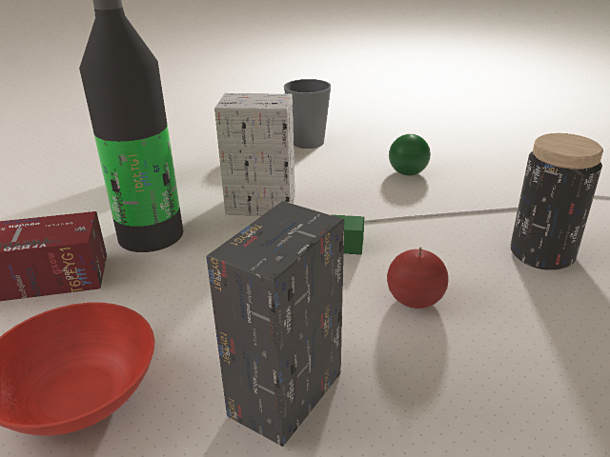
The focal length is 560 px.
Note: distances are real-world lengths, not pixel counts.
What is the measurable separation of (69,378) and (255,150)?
0.368 m

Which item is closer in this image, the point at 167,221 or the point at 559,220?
the point at 559,220

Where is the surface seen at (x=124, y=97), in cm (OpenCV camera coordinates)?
(-20.2, -14.7, 63.0)

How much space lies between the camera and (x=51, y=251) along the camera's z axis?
0.632 metres

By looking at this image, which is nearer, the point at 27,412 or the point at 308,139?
the point at 27,412

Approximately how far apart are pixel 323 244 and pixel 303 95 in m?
0.572

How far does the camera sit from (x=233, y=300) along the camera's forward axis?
0.420 metres

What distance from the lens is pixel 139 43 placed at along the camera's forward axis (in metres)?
0.633

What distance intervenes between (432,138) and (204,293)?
0.582 m

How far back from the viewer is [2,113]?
1.206 m

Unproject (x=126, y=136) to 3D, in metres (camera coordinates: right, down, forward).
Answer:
(-0.207, -0.107, 0.653)

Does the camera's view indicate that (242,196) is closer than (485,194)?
Yes

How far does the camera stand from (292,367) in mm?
448

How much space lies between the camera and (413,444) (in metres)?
0.477

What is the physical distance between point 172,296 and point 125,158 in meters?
0.172

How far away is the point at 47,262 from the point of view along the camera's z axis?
638mm

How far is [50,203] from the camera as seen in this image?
2.809 feet

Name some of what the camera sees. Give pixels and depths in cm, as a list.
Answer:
- bottle [131, 131]: 65.1 cm
- cup [309, 110]: 97.3 cm
- ball [409, 154]: 87.4 cm
- box [255, 151]: 76.0 cm
